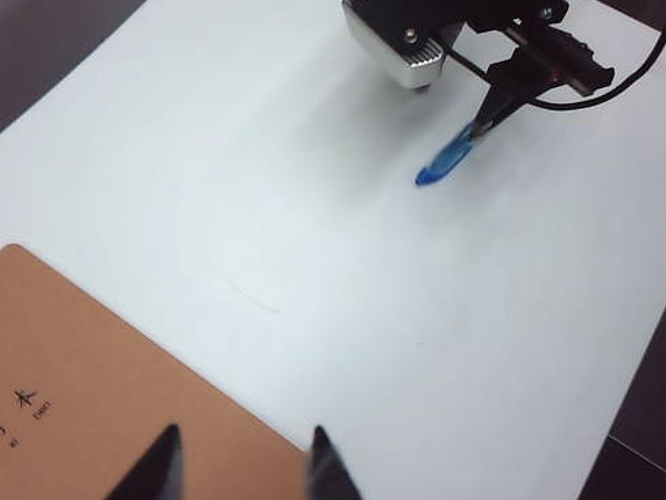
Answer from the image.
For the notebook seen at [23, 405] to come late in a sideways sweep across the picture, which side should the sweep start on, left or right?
Right

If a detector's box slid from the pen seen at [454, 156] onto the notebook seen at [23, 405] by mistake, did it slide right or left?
Left

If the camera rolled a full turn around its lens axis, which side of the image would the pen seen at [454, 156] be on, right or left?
Right

